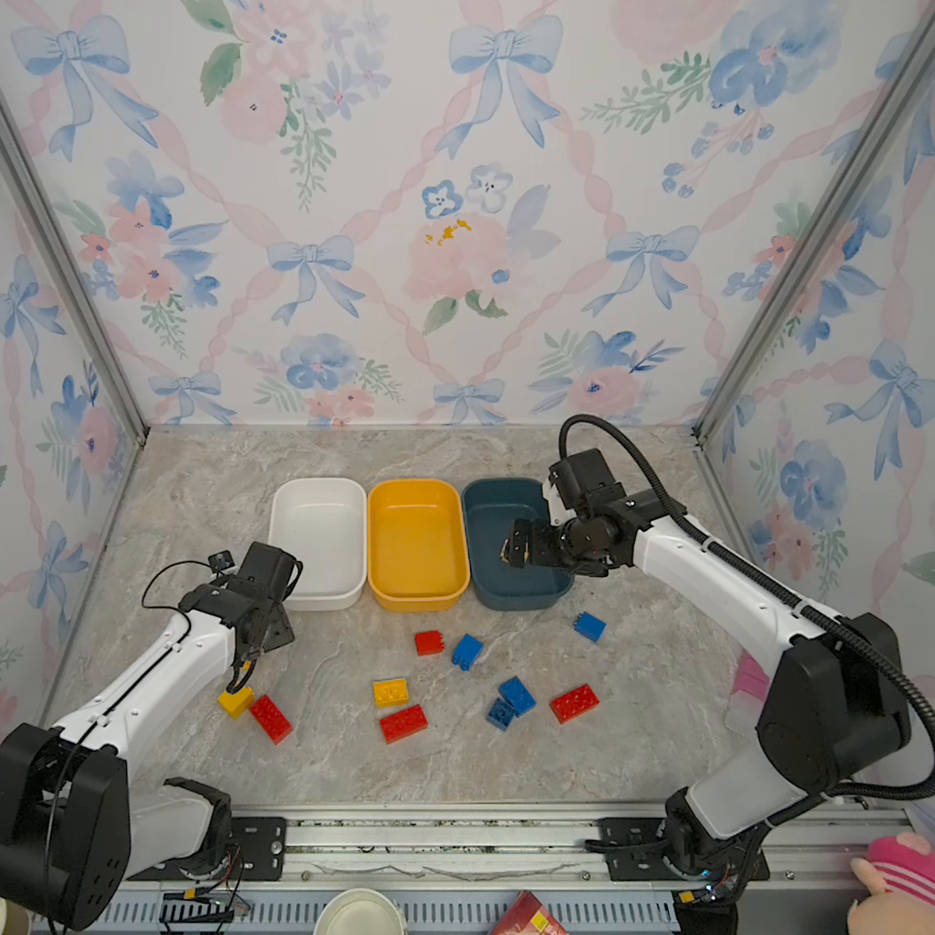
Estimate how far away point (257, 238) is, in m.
0.958
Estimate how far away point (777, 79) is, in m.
0.785
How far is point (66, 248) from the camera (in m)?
0.949
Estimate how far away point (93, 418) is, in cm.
109.2
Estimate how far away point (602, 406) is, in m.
1.234
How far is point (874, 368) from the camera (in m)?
0.843
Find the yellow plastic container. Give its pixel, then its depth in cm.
(418, 534), 106.4 cm
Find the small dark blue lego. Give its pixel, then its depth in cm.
(501, 714), 84.8 cm
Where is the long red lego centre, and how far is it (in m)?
(396, 727), 0.839 m
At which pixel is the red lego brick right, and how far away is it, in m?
(583, 700), 0.862 m
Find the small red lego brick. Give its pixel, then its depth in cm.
(428, 643), 93.7 cm
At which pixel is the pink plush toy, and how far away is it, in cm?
(906, 876), 68.3 cm
